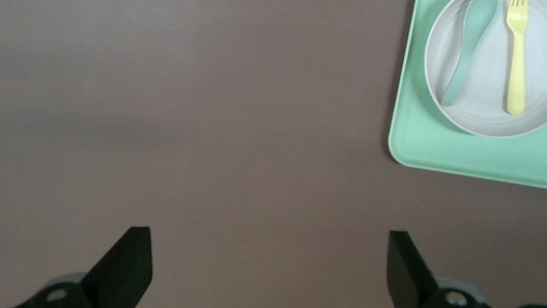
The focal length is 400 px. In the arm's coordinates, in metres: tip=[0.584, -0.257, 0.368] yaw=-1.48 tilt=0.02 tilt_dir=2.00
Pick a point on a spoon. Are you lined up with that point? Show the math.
Spoon: pixel (482, 8)
Where the gripper would land: (294, 120)
Error right in the picture ≈ 0.234 m
Error up in the picture ≈ 0.137 m
Picture right, in the arm's axes = (cos(yaw), sin(yaw)) = (cos(-1.48), sin(-1.48)) = (0.091, -0.996)
Picture up, in the arm's axes = (-sin(yaw), cos(yaw)) = (0.996, 0.091)
Move = error right × picture right + error up × picture up = 0.234 × (0.091, -0.996) + 0.137 × (0.996, 0.091) = (0.158, -0.221) m
Target = tip + move = (0.584, -0.257) + (0.158, -0.221) = (0.742, -0.478) m
Distance to move = √(0.158² + (-0.221)²) = 0.272 m
Lined up (within 0.02 m)? 0.272 ≥ 0.02, so no
